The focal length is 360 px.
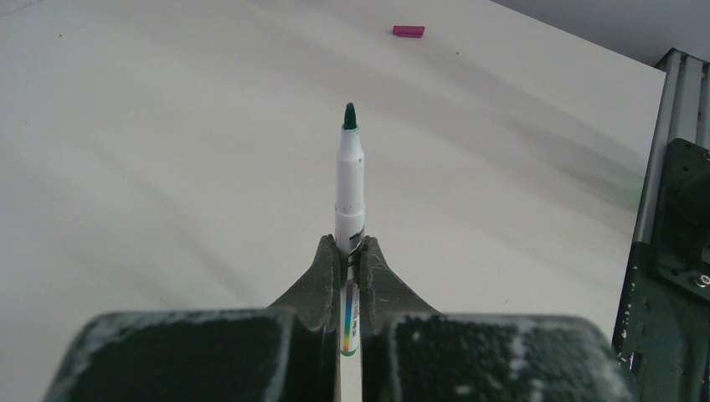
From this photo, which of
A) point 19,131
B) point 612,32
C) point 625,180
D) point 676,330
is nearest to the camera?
point 676,330

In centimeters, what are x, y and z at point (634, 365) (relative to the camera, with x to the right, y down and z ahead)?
(20.7, 12.2, 26.6)

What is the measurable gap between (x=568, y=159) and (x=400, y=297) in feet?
1.213

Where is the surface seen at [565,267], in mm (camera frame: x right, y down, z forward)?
(180, 56, 308)

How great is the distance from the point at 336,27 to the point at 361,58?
69 mm

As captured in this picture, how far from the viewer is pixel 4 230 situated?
0.273 m

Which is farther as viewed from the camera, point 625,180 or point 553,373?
point 625,180

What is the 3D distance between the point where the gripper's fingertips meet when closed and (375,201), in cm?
17.7

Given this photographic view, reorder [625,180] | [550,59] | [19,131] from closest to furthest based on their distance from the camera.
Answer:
[19,131] → [625,180] → [550,59]

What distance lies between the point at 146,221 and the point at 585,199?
401mm

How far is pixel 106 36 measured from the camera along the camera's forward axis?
408 millimetres

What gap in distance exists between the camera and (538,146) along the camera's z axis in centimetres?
38.5

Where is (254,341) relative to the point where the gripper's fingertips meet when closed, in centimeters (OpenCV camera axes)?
(-0.8, -0.5, -11.6)

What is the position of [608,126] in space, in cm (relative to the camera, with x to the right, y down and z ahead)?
(29.3, -8.9, 41.5)

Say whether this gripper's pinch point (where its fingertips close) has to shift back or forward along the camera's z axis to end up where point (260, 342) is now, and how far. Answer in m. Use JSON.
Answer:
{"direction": "back", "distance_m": 0.116}

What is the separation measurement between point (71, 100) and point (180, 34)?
0.464 feet

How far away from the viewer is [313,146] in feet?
1.152

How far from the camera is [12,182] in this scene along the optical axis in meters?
0.296

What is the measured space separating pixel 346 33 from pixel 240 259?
0.324 meters

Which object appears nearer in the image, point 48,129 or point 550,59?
point 48,129

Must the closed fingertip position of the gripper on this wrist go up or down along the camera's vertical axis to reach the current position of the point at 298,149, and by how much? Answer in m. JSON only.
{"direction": "up", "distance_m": 0.069}

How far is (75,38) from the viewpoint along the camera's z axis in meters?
0.402

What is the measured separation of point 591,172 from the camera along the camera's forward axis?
37.3cm

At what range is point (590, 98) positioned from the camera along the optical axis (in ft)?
1.446

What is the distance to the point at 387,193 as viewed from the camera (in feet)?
1.083

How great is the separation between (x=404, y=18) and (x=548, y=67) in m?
0.202
